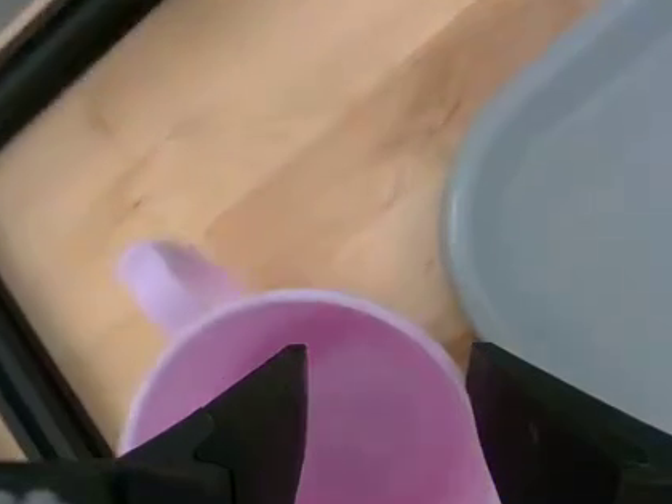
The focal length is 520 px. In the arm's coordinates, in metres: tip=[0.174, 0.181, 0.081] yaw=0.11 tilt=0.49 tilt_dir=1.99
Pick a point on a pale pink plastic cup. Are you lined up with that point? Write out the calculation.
Pale pink plastic cup: at (397, 501)
Where the gripper would land: (411, 353)
Gap right in the image ≈ -0.006 m
Gap up in the image ≈ -0.054 m
Image right, in the arm's axes = (cos(yaw), sin(yaw)) = (cos(0.11), sin(0.11)) = (0.994, 0.110)
Image up, in the arm's axes = (-sin(yaw), cos(yaw)) = (-0.110, 0.994)
Move = gap right × image right + gap up × image up = -0.006 × (0.994, 0.110) + (-0.054) × (-0.110, 0.994) = (0.000, -0.054) m
Goal = tip + move = (0.174, 0.181) + (0.000, -0.054) = (0.174, 0.127) m
Length of the move = √(0.000² + (-0.054)²) = 0.054 m
Lined up (within 0.02 m)? 0.054 ≥ 0.02, so no
